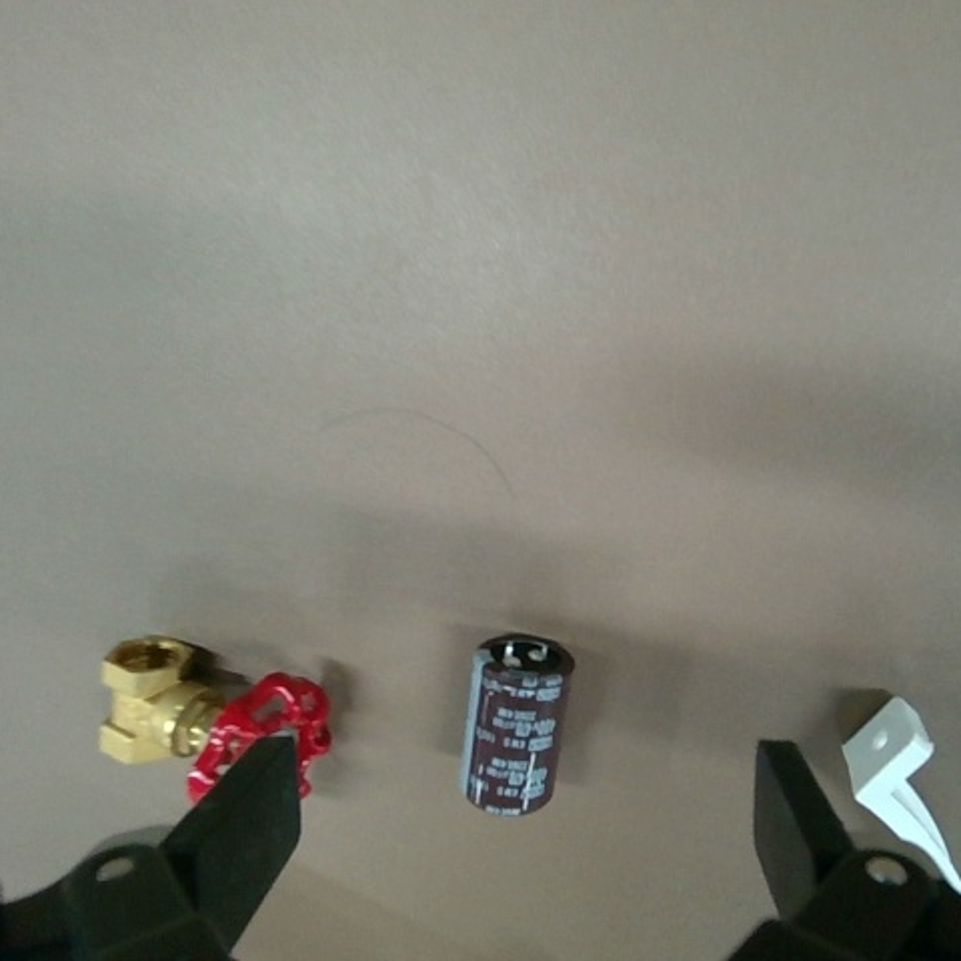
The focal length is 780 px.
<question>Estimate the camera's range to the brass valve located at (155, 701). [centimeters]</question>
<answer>Somewhere near 24.5 cm.</answer>
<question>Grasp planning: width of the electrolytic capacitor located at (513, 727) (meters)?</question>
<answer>About 0.028 m across.</answer>
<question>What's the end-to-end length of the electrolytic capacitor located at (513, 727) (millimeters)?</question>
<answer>I'd say 53 mm.</answer>
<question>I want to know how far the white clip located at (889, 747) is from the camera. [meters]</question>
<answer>Looks like 0.216 m.</answer>
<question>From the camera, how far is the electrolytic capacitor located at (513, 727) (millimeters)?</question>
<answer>Close to 223 mm.</answer>
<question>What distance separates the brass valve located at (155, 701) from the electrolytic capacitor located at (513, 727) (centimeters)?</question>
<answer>Just about 11.8 cm.</answer>
